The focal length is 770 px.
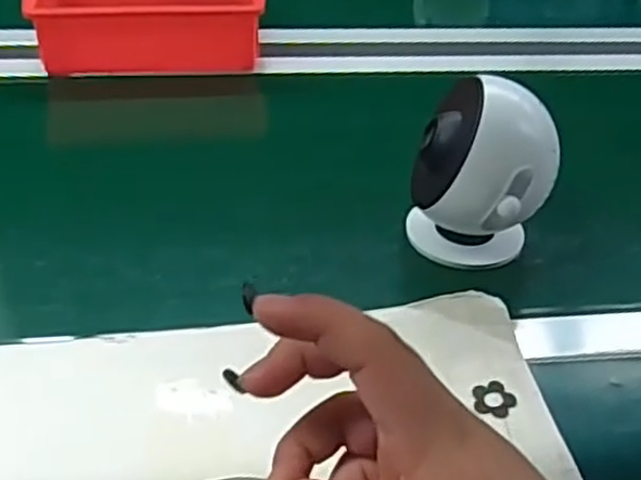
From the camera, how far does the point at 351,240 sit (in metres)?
1.071

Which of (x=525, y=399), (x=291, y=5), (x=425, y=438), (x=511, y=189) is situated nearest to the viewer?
(x=425, y=438)

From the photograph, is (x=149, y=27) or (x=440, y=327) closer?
(x=440, y=327)

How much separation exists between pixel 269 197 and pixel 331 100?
16.4 centimetres

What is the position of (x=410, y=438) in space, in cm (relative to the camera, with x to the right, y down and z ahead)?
(2.6, 5.6, 21.7)

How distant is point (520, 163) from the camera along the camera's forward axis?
0.516 meters

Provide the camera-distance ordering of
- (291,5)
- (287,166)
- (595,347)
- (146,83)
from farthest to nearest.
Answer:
(595,347) → (291,5) → (287,166) → (146,83)

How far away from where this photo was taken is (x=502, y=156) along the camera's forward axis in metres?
0.514

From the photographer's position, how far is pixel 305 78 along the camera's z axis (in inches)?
39.08

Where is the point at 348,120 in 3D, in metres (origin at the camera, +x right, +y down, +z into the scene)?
(0.038, -0.158, 1.009)

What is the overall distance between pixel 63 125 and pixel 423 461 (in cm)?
83.1

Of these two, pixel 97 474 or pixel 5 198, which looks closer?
pixel 97 474

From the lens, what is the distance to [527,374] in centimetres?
48.6

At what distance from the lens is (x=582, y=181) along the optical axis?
5.143 feet

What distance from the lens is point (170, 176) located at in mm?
1034

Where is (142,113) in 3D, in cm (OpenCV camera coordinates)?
(-22.4, -16.1, 97.7)

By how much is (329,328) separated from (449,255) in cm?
38.7

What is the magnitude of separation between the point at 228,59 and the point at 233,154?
21.8cm

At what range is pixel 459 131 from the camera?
54.1cm

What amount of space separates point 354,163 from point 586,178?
745 millimetres

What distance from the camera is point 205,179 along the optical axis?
1.048 m

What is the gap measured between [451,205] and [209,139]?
55.7cm

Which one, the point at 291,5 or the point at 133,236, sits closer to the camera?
the point at 133,236
